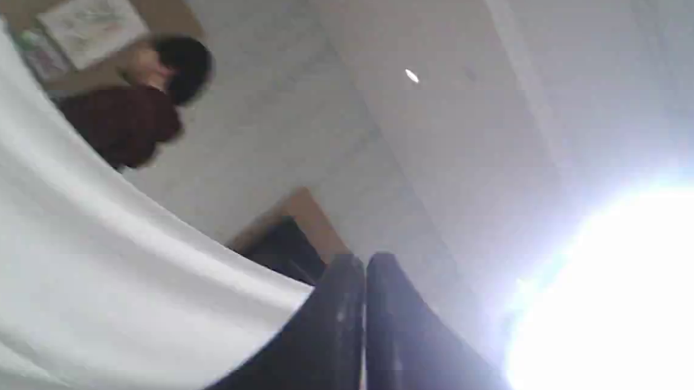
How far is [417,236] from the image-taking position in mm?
2076

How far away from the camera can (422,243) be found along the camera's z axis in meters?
2.08

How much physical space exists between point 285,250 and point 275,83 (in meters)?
0.55

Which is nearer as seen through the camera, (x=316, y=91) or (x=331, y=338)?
(x=331, y=338)

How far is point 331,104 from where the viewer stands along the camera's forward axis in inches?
75.30

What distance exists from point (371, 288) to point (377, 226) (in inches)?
75.13

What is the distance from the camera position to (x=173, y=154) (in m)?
1.67

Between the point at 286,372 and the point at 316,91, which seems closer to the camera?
the point at 286,372

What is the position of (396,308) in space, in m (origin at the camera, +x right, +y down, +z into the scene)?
(0.008, 0.018, 0.091)

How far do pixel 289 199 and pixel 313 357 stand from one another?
1.78 m

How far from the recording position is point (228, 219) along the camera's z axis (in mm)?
1757

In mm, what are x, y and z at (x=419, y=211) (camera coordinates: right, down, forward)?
(276, 63, 2078)

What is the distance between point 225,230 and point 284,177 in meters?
0.26

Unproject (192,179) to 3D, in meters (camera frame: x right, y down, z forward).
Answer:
(-0.471, -0.048, 1.698)

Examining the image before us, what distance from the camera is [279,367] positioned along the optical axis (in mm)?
72

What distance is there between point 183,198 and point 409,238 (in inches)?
32.79

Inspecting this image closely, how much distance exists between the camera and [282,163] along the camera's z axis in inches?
72.26

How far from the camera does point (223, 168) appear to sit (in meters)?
1.74

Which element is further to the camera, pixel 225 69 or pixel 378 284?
pixel 225 69

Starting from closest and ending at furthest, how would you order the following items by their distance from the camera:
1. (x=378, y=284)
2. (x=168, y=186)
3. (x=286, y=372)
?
(x=286, y=372) → (x=378, y=284) → (x=168, y=186)

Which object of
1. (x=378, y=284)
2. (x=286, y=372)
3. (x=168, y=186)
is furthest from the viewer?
(x=168, y=186)

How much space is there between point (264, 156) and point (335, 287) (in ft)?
5.69

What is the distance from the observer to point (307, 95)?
1868 mm
